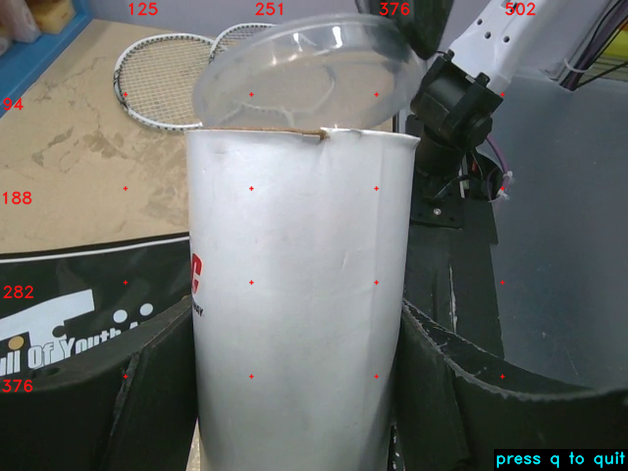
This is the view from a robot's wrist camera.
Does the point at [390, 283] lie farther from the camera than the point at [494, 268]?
No.

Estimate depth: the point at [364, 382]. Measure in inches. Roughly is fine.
Roughly 4 inches.

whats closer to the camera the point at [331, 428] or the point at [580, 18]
The point at [331, 428].

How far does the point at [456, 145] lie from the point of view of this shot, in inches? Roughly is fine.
Roughly 17 inches.

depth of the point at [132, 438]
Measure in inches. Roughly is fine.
Roughly 3 inches.

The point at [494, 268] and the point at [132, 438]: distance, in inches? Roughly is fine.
Roughly 17 inches.

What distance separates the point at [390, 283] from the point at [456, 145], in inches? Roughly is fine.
Roughly 15 inches.

